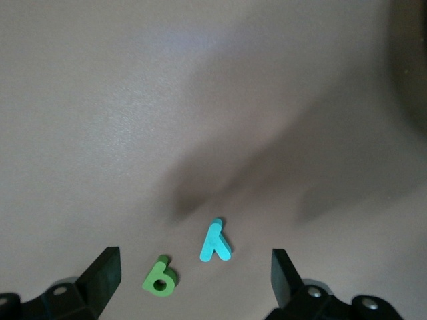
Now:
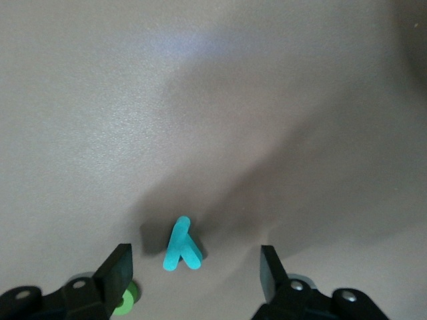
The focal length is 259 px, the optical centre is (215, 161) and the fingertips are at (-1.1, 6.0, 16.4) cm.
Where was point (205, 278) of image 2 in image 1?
[234, 267]
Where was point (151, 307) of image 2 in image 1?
[189, 291]
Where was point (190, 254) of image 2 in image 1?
[222, 248]
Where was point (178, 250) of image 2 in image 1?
[212, 245]
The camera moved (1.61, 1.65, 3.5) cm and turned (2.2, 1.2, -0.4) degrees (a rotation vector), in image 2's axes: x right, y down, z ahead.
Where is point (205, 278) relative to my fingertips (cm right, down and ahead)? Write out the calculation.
In image 1: (234, 267)
Lens distortion: small
Corrected for the turn = (234, 267) rotated by (-2.2, -1.2, 0.4) degrees = (228, 279)
Shift in x = 228 - 205 = 23 px
Pixels from centre = 228 - 215 = 13 px
Depth = (focal length · move right - pixels from centre · move ahead) / shift = (259 · 1.61 - 13 · 3.5) / 23 = (416.99 - 45.5) / 23 = 371.49 / 23 = 16.2 cm
Right of the camera = (x - centre x) · depth / focal length = (205 - 215) · 16.2 / 259 = -0.6 cm
Down from the camera = (y - centre y) · depth / focal length = (278 - 161) · 16.2 / 259 = 7.3 cm
From the fingertips = (right, down, depth) - fingertips = (-0.6, 7.3, 16.2) - (-1.1, 6.0, 16.4) = (0.5, 1.3, -0.2) cm
Between the fingers? maybe
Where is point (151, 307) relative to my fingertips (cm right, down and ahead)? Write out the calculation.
In image 1: (189, 291)
Lens distortion: small
Corrected for the turn = (189, 291) rotated by (-2.2, -1.2, 0.4) degrees = (182, 304)
Shift in x = 182 - 151 = 31 px
Pixels from centre = 182 - 215 = -33 px
Depth = (focal length · move right - pixels from centre · move ahead) / shift = (259 · 1.61 - (-33) · 3.5) / 31 = (416.99 - (-115.5)) / 31 = 532.49 / 31 = 17.2 cm
Right of the camera ≈ -4.3 cm
Down from the camera ≈ 9.9 cm
From the fingertips = (right, down, depth) - fingertips = (-4.3, 9.9, 17.2) - (-1.1, 6.0, 16.4) = (-3.2, 3.9, 0.8) cm
Between the fingers? no
